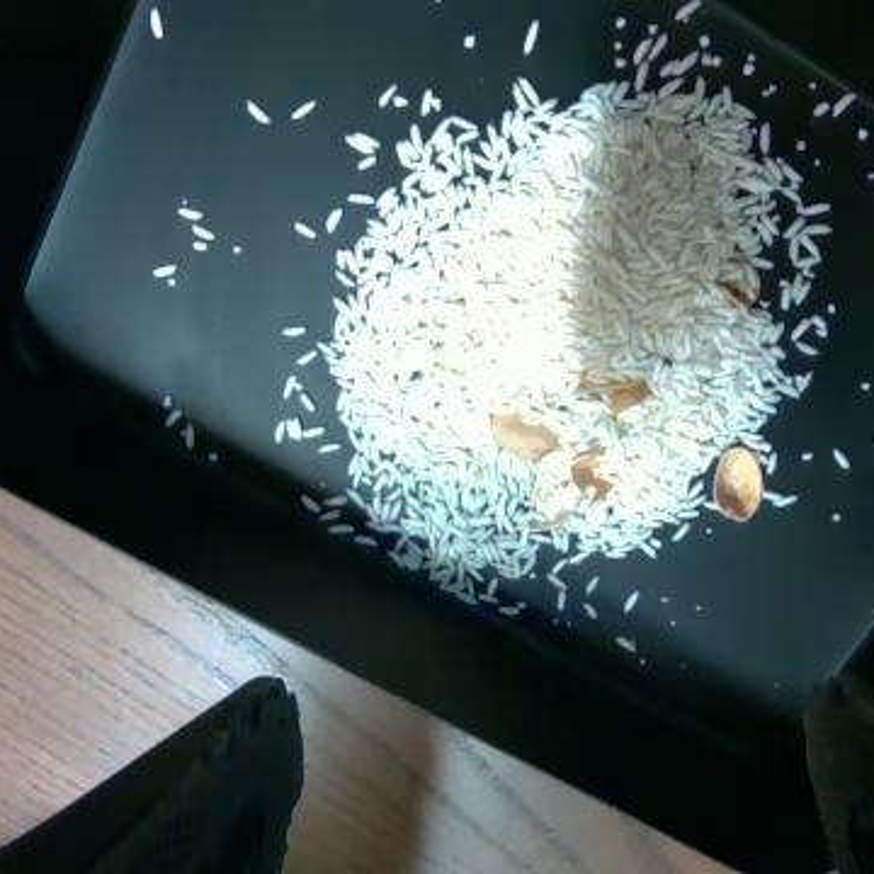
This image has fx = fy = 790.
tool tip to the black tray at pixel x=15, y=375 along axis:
12.3 centimetres
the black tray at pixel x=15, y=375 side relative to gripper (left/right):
left
